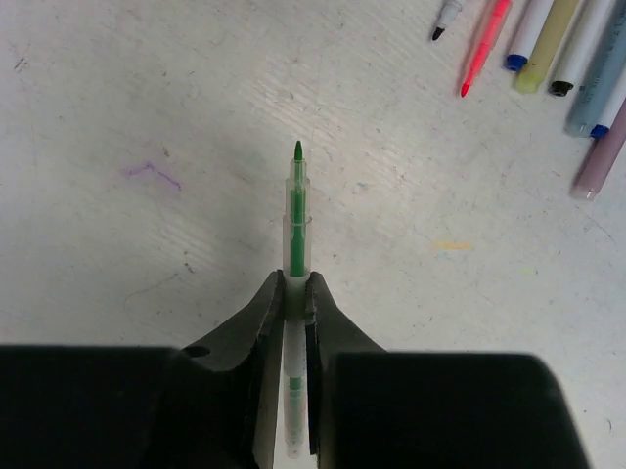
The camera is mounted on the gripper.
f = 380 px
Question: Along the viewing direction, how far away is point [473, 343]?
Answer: 23.1 centimeters

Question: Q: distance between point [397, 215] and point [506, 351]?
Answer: 11.7 centimeters

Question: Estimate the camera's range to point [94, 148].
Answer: 17.2 centimeters

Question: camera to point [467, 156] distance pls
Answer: 20.1 centimeters

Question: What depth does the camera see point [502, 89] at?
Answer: 19.4 centimeters

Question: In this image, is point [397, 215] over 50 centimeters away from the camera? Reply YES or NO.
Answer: NO

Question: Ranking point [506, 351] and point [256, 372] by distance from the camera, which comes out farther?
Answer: point [506, 351]

